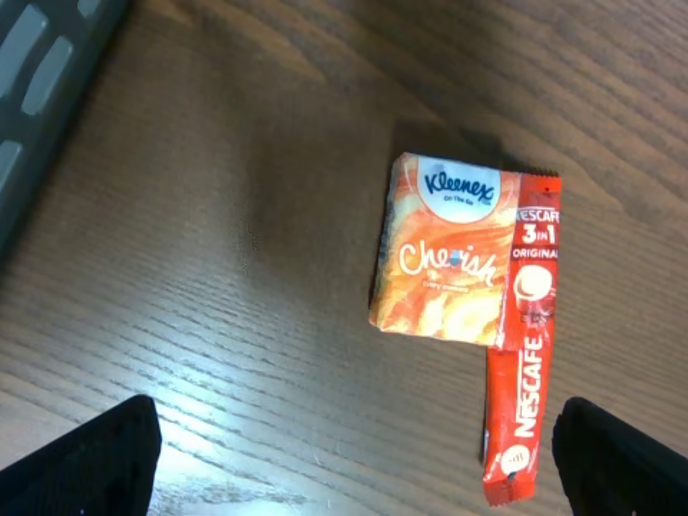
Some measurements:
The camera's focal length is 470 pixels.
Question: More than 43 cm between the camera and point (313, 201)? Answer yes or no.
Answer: no

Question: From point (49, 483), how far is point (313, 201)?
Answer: Best guess: 15.9 cm.

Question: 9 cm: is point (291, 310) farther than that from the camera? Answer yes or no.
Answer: yes

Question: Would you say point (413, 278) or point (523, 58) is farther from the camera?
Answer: Point (523, 58) lies farther out.

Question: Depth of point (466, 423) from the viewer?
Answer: I'd say 22.5 cm.

